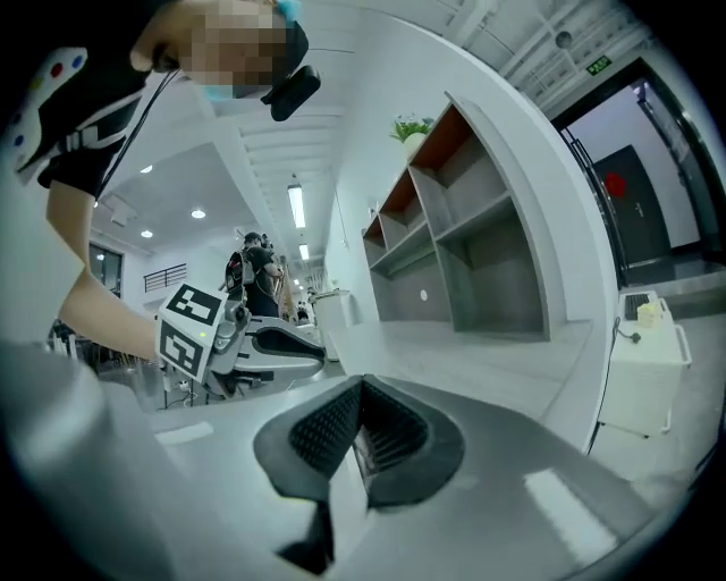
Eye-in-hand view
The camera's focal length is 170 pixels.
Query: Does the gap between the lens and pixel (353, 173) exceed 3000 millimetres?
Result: no
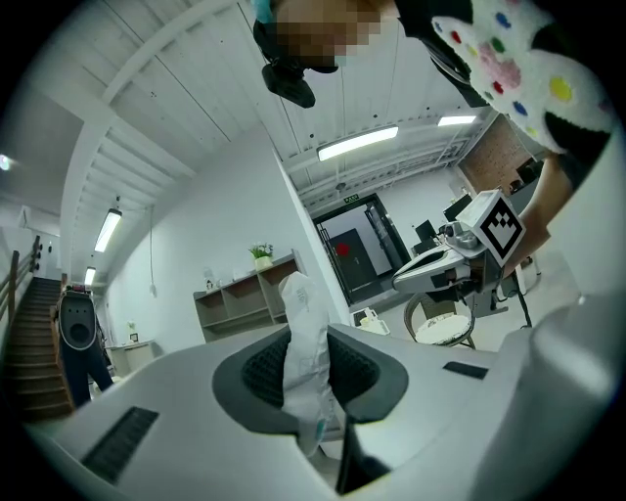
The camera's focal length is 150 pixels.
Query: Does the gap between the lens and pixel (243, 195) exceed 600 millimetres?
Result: yes
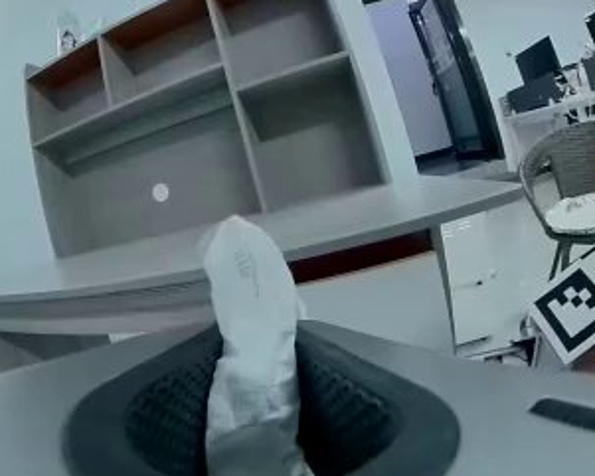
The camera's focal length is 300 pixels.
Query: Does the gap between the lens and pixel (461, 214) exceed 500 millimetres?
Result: no
